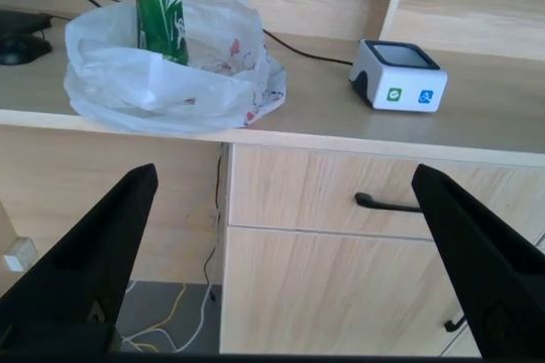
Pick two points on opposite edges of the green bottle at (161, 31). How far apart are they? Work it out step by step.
Physical span ~ 5.6 cm
Opposite edges: (138, 33), (184, 31)
Apparent span = sqrt((184 - 138)**2 + (33 - 31)**2) = 46 px
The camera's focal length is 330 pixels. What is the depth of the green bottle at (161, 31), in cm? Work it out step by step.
Depth = focal length * physical span / apparent span = 330 * 5.6 / 46 = 40.2 cm
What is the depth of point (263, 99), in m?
0.314
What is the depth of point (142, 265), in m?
1.167
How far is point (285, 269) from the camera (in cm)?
47.4
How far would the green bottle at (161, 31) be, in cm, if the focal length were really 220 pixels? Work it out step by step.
Depth = focal length * physical span / apparent span = 220 * 5.6 / 46 = 26.8 cm
